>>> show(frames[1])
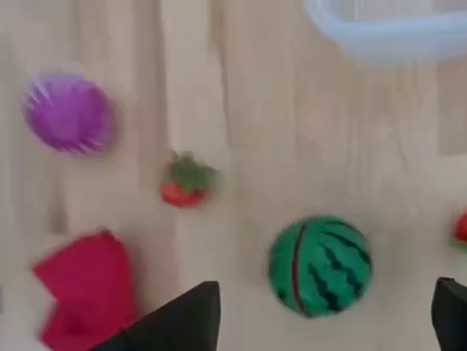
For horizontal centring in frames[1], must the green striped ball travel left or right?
Left
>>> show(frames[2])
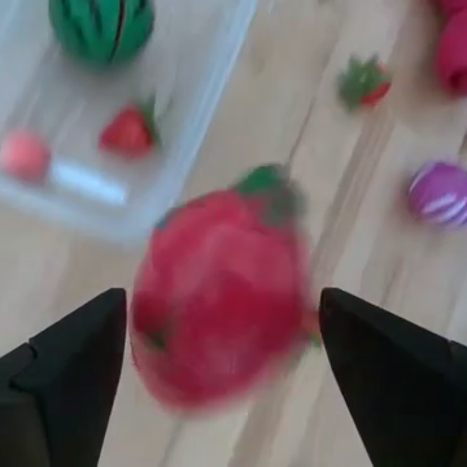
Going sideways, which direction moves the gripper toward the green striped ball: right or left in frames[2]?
Left
